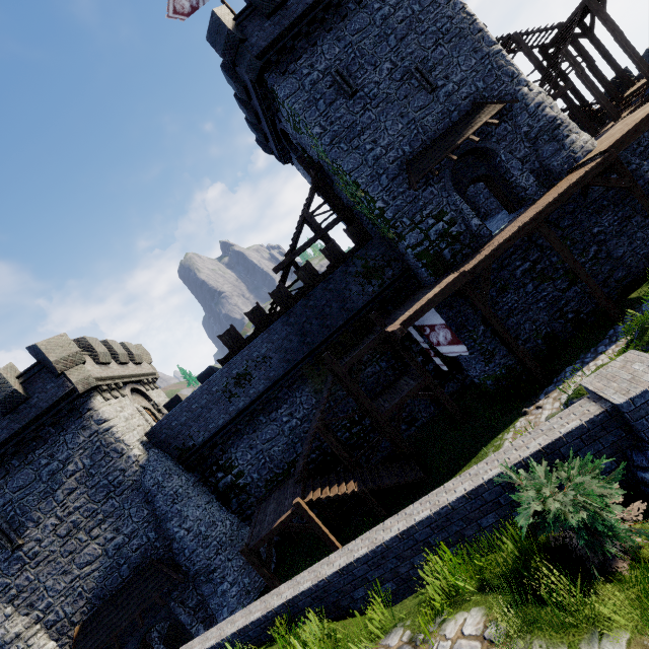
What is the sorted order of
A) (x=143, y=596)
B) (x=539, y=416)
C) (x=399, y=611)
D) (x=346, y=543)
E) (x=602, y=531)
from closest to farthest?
(x=602, y=531), (x=399, y=611), (x=539, y=416), (x=346, y=543), (x=143, y=596)

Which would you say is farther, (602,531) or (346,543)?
(346,543)

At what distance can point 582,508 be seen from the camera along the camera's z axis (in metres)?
3.76

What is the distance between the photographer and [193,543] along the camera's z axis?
16.1 m

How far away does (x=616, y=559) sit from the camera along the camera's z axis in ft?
12.4

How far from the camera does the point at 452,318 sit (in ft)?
52.9

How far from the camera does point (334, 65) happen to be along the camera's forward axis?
645 inches

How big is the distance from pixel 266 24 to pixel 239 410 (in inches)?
782

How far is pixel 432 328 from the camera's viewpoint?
1435 cm

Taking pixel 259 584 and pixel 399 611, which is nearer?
pixel 399 611

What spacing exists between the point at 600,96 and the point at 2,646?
41.5 meters

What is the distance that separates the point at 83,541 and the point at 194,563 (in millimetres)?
5524

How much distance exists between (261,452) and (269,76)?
20.4 metres

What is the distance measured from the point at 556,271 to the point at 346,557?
1603 cm

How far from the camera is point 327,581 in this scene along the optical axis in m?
6.57

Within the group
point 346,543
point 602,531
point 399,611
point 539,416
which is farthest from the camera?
point 346,543

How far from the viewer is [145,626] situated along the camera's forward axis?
16062mm

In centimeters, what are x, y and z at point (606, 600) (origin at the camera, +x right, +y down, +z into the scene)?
(294, 288, 338)

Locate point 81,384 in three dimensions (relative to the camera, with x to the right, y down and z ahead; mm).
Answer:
(-12267, 3048, 16391)

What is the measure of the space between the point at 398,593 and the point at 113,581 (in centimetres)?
1702

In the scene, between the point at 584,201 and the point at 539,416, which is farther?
the point at 584,201

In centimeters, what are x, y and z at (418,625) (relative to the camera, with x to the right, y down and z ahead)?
(132, 422, 455)

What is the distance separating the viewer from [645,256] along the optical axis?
15.3 metres
